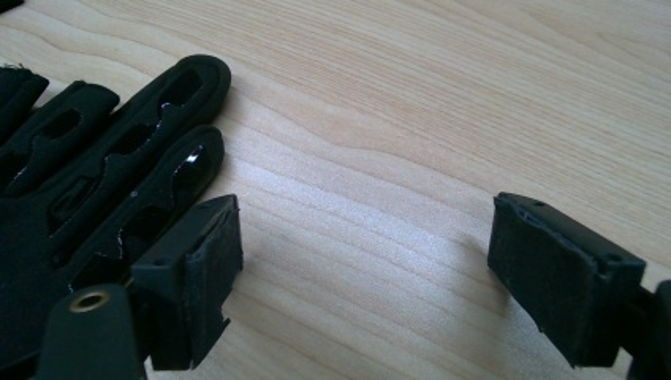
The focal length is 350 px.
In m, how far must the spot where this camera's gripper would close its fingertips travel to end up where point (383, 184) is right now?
0.013

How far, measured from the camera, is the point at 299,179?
119mm

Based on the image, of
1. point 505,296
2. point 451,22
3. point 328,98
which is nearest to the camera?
point 505,296

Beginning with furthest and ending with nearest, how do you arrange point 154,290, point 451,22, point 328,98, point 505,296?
point 451,22
point 328,98
point 505,296
point 154,290

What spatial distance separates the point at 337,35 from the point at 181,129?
0.083 meters

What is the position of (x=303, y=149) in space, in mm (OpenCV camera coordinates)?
(-12, -15, 125)

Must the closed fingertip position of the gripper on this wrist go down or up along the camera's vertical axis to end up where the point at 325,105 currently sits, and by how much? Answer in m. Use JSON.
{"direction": "up", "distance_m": 0.040}

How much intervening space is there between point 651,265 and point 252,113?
14.3 centimetres

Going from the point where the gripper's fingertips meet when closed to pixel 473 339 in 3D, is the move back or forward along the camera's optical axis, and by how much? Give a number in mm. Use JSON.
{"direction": "back", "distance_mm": 18}

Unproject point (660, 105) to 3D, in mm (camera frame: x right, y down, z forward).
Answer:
(129, -34, 136)

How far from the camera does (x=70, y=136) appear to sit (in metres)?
0.111

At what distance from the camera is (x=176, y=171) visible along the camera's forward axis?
11.0 centimetres

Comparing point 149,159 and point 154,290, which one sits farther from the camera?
point 149,159

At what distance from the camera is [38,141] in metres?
0.109

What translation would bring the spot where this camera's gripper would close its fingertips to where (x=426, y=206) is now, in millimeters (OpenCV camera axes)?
(21, -1, 2)

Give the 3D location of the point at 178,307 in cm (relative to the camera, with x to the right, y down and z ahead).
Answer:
(-2.8, 2.1, 6.1)

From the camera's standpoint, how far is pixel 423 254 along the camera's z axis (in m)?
0.106

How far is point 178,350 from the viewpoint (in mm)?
63

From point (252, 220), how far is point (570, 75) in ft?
0.468

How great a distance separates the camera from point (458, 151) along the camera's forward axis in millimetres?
125

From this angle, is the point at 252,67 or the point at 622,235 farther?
the point at 252,67

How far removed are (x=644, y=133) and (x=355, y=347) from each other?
0.438 feet

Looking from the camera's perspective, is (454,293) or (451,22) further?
(451,22)

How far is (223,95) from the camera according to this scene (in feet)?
0.428

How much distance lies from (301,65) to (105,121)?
0.252 feet

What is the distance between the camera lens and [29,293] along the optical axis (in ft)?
0.297
